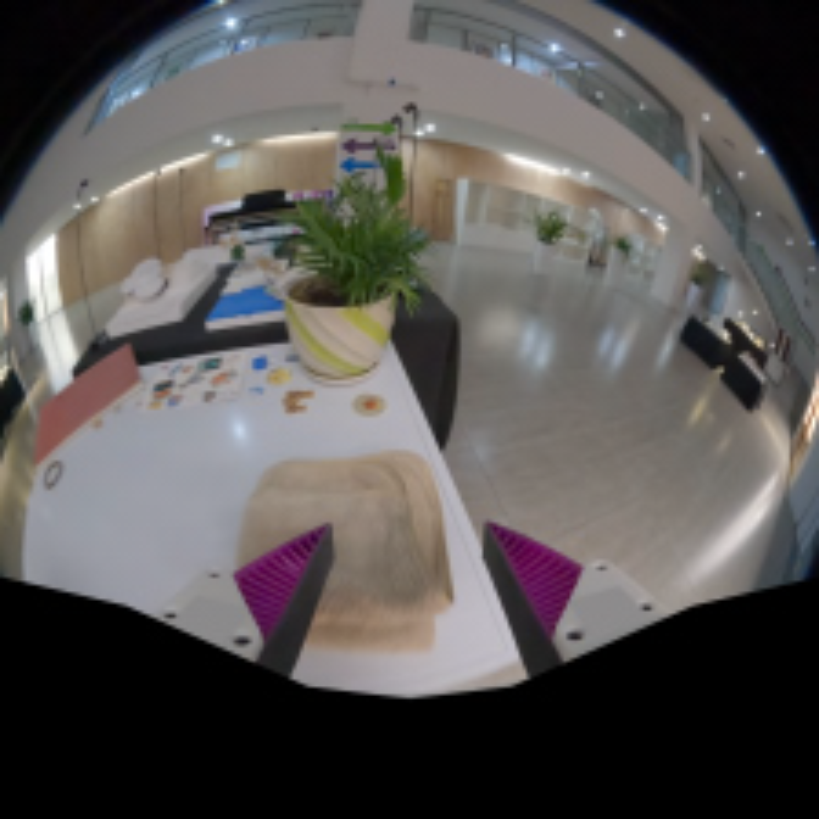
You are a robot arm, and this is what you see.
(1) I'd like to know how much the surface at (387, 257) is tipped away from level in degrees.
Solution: 80
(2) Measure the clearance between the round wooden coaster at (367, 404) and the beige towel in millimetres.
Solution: 104
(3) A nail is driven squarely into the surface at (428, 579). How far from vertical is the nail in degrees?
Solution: 7
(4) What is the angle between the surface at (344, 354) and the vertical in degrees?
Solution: 11
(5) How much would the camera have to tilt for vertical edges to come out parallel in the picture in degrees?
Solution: 40
